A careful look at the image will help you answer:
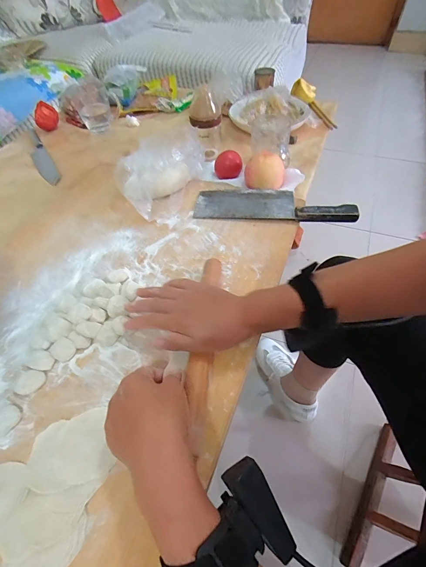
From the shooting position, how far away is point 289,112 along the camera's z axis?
2.423 ft

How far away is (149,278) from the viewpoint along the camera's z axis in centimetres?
45.2

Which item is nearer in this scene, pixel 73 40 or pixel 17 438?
pixel 17 438

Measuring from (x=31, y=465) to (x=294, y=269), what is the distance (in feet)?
3.328

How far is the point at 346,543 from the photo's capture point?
614 millimetres

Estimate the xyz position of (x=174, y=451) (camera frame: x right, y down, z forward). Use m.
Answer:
(-0.030, 0.129, 0.231)

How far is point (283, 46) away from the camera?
4.228ft

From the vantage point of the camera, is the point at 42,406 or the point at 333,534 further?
the point at 333,534

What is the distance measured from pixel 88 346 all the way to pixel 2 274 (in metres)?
0.213

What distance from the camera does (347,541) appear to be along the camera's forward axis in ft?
2.020

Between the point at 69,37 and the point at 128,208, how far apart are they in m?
1.524

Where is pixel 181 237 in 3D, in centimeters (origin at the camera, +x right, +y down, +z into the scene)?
(-5.2, -7.7, 49.9)

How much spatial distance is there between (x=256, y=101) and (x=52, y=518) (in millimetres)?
856

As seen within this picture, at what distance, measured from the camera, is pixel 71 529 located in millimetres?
267

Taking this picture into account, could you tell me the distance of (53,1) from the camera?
1.503 metres

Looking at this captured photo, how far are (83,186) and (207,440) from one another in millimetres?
529

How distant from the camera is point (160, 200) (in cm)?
55.4

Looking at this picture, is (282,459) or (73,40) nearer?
(282,459)

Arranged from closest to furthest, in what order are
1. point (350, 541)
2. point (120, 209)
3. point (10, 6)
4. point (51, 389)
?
point (51, 389), point (120, 209), point (350, 541), point (10, 6)

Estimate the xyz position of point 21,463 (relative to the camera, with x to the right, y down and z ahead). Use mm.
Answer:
(-193, 182, 303)

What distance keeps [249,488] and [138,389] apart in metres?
0.123

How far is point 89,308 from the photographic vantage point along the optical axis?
0.403 m

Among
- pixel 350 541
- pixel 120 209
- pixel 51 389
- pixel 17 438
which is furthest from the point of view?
pixel 350 541
